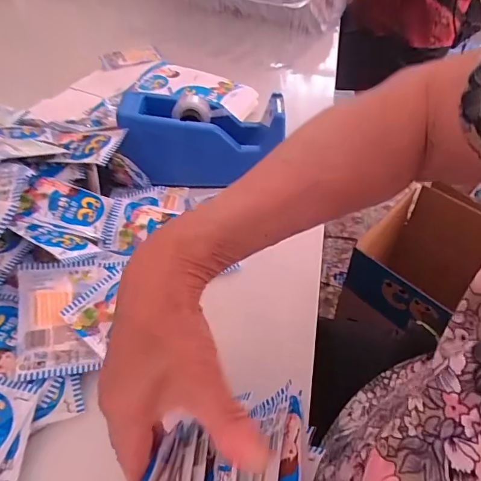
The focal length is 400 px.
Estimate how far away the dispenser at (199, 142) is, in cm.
50.0
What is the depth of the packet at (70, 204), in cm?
42.2
